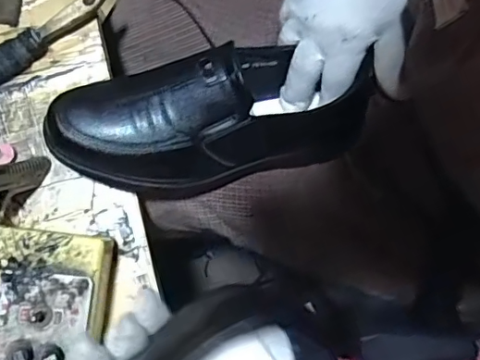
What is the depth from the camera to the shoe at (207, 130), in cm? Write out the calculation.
Edges: (47, 149), (371, 61)
True size parallel to the image plane ≈ 27.5 cm
Size in pixels = √((371 - 47)² + (149 - 61)²) = 336 px
Focal length ≈ 530 px
Distance from the camera = focal length · true size / size in pixels = 530 · 27.5 / 336 = 43.4 cm
